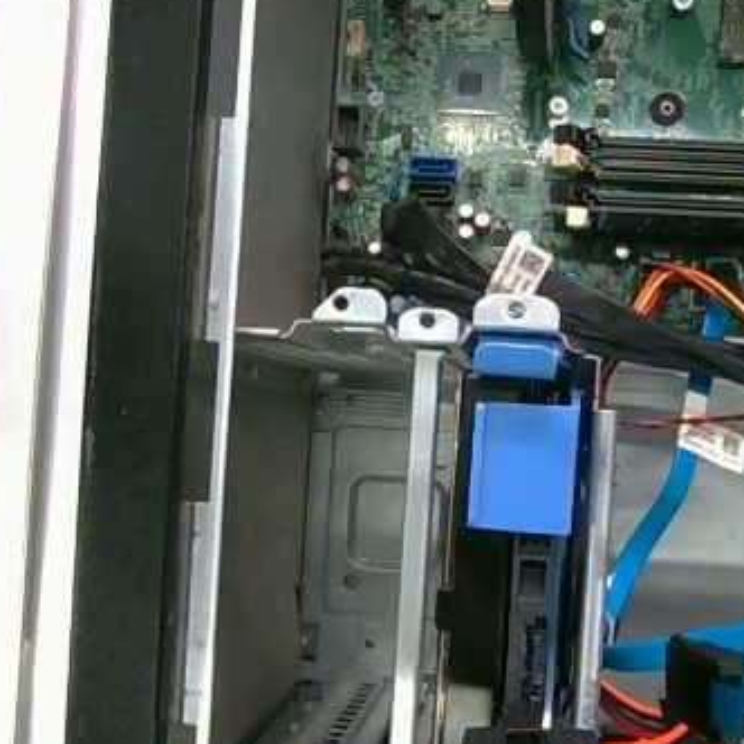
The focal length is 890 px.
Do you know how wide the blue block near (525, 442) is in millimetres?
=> 21
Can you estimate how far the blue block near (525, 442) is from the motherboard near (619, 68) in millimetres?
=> 197
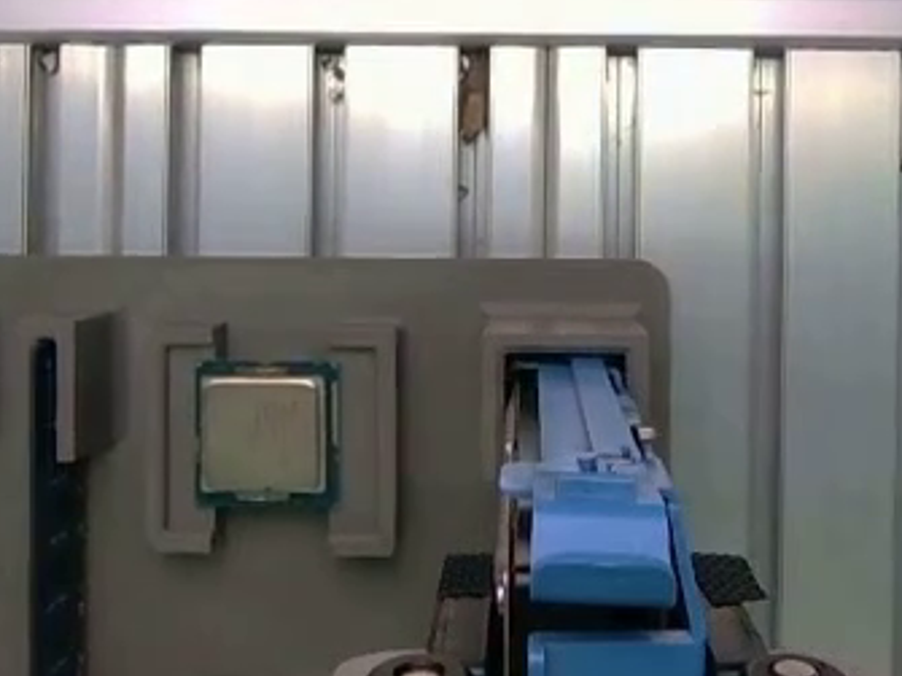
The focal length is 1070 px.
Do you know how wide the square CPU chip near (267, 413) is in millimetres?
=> 35
